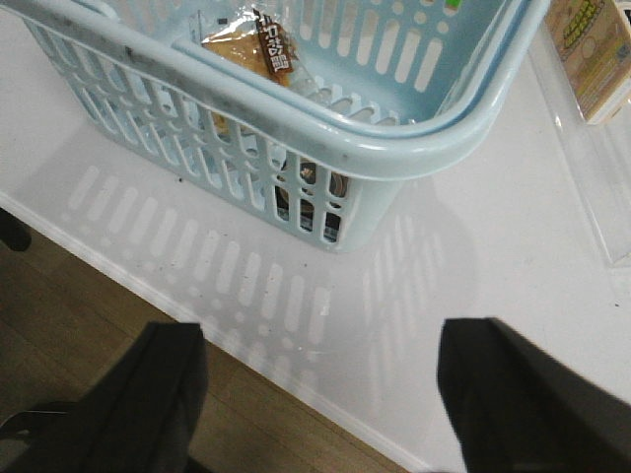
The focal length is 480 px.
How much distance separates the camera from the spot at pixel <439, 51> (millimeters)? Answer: approx. 402 millimeters
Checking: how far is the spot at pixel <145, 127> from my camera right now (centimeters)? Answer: approx. 37 centimeters
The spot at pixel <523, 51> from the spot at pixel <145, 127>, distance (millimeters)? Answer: approx. 266 millimeters
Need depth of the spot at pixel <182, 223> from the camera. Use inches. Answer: approx. 15 inches
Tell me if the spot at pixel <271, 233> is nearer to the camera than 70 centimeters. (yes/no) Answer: yes
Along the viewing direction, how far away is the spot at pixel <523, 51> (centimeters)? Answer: approx. 24 centimeters
